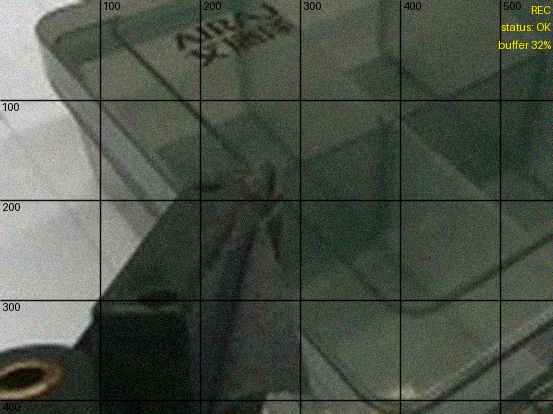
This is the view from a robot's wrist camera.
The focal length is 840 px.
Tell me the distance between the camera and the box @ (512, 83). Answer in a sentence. The camera sees the box @ (512, 83) at a depth of 19.4 cm.
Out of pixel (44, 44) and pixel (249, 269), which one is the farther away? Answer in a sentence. Looking at pixel (44, 44) and pixel (249, 269), the one further back is pixel (44, 44).
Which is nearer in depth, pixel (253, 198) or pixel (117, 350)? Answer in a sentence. Between pixel (253, 198) and pixel (117, 350), the lens is nearest to pixel (117, 350).
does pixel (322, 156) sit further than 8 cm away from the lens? Yes
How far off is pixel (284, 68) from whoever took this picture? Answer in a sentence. The camera sees pixel (284, 68) at a depth of 18.9 cm.
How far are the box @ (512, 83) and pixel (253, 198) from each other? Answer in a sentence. Taking depth into account, the box @ (512, 83) and pixel (253, 198) are 11.7 cm apart.
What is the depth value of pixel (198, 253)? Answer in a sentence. The distance from the camera to pixel (198, 253) is 8.2 cm.
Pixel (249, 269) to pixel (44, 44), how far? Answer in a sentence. Pixel (249, 269) and pixel (44, 44) sit about 11.8 cm from each other.
